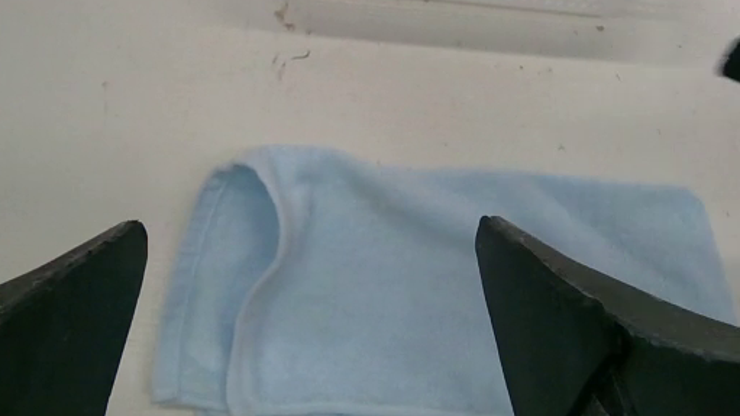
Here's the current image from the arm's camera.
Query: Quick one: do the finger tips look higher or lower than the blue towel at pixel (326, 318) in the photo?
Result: higher
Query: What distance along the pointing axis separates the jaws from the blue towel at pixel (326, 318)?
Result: 6.6 centimetres
